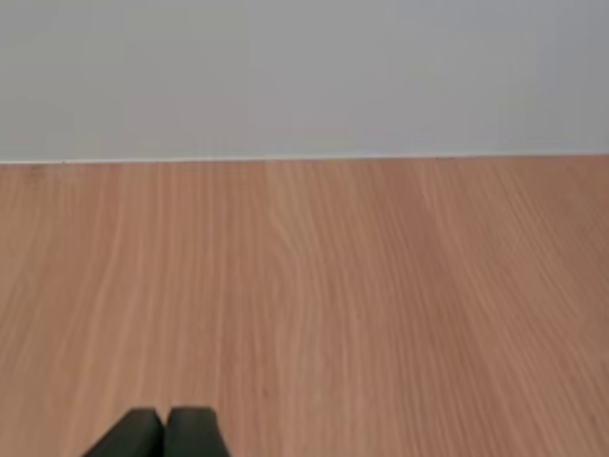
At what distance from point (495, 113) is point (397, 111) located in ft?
0.177

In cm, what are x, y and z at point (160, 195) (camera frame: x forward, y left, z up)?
(39.5, 7.6, 1.7)

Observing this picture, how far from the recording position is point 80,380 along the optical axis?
288mm

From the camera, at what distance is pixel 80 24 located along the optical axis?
1.230 ft

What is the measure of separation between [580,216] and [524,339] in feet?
0.341

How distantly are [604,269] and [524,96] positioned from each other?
4.40 inches

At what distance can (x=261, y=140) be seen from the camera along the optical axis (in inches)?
16.63

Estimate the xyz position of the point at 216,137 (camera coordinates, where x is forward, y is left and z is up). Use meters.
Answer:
(0.418, 0.049, 0.051)

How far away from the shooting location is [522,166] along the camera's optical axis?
430 mm

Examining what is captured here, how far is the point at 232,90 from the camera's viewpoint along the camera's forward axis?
0.402 metres

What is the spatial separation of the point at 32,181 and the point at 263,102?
133mm

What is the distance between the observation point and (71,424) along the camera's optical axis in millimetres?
270

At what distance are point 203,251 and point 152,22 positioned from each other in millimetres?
121

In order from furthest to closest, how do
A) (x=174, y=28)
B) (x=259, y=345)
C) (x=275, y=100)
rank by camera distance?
1. (x=275, y=100)
2. (x=174, y=28)
3. (x=259, y=345)

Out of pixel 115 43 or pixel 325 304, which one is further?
pixel 115 43

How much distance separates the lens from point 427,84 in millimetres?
410

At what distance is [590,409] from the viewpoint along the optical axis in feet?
0.944

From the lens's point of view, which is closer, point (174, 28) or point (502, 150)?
point (174, 28)

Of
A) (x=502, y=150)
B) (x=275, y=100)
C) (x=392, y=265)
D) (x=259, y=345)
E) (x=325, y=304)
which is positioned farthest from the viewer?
(x=502, y=150)

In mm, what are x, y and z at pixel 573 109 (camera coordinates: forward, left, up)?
(426, -148, 66)

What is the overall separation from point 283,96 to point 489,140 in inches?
4.75

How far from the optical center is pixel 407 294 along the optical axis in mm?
337

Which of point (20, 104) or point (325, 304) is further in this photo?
point (20, 104)
